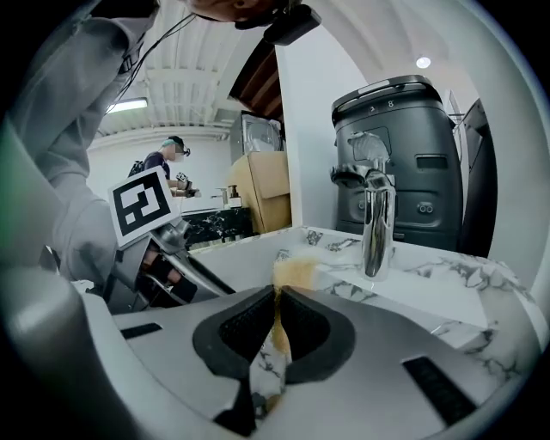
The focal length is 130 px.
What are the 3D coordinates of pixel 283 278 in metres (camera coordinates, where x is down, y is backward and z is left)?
(0.051, -0.113, -0.004)

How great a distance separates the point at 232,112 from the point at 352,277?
317.8 cm

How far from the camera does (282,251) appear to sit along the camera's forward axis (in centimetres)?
30.5

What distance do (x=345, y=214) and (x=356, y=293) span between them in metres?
0.50

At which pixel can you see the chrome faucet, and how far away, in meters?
[378,219], 0.147 meters

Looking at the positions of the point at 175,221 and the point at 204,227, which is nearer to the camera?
the point at 175,221

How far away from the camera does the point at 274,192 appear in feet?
2.35

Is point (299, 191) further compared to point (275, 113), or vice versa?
point (275, 113)

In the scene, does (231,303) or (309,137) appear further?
(309,137)

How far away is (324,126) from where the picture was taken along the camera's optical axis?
29.72 inches

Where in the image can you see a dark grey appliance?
(405, 155)

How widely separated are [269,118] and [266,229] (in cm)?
166.9

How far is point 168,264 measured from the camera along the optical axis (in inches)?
4.07

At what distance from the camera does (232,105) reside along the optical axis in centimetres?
181.5

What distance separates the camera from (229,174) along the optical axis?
2.997ft

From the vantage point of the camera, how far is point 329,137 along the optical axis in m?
0.79

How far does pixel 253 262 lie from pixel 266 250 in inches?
1.64

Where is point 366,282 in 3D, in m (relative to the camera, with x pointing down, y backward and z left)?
(0.087, -0.159, -0.128)

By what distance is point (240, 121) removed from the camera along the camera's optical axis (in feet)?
4.44
